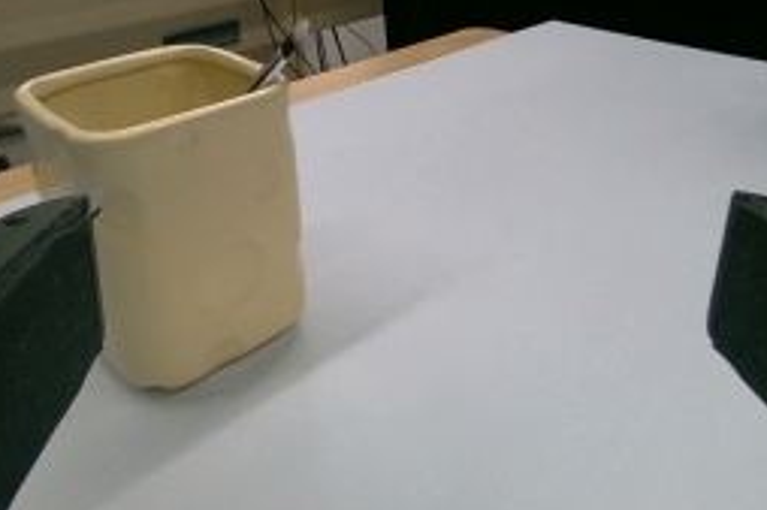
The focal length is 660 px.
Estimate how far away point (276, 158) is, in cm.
24.0
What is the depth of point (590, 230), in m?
0.34
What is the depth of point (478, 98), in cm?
51.4
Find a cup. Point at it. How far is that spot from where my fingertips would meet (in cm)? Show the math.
Where the fingertips would meet: at (389, 224), depth ≈ 11.4 cm
Cup: at (173, 215), depth ≈ 21.9 cm
Ahead = object depth − fingertip depth = 21.9 − 11.4 = 10.5 cm
Right of the fingertips ≈ -6.3 cm
Down from the fingertips ≈ 0.4 cm
Straight-line distance = √(ahead² + right² + down²) = √(10.5² + (-6.3)² + 0.4²) = 12.3 cm
